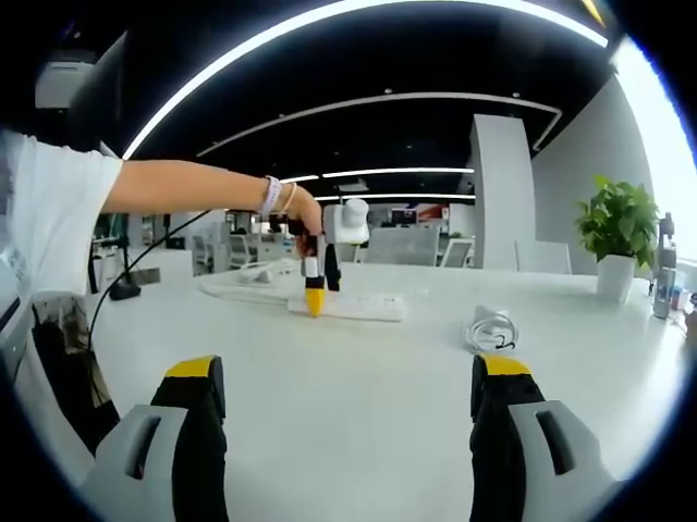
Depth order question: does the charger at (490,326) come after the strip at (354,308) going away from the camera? no
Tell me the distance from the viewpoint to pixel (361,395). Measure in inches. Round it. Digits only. 7
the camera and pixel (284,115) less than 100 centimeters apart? no
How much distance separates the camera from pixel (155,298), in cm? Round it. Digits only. 39
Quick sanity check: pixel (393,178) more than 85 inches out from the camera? yes
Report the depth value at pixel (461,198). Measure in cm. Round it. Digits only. 433
